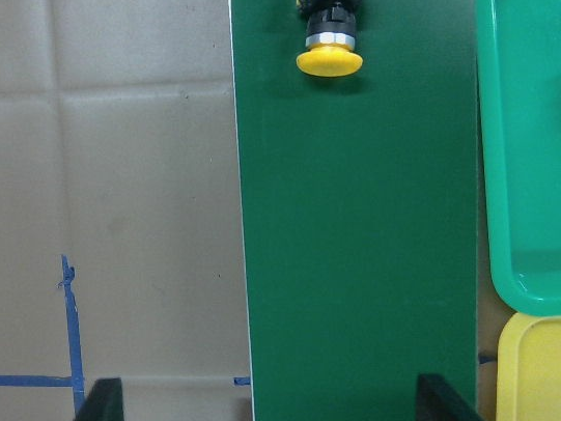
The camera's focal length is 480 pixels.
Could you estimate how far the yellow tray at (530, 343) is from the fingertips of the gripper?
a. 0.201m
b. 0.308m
b
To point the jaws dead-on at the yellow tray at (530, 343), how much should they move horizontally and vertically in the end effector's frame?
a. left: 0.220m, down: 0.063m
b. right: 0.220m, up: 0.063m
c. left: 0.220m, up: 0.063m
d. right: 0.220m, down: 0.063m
d
